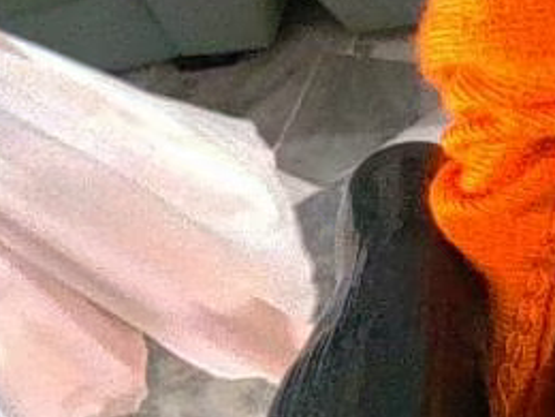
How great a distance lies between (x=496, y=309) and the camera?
0.223 ft

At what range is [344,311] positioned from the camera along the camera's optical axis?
6.5 cm

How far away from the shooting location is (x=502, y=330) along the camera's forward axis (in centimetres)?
6.8

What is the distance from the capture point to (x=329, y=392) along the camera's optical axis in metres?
0.061

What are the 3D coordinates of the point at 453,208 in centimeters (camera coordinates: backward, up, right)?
(-6.7, 0.0, 1.4)

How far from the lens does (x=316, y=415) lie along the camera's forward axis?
2.43 inches

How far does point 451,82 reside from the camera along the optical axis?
0.209 feet

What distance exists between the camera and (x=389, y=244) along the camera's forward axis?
6.8 centimetres

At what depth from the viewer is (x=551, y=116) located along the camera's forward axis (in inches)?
2.38

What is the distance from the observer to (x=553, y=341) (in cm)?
6.8
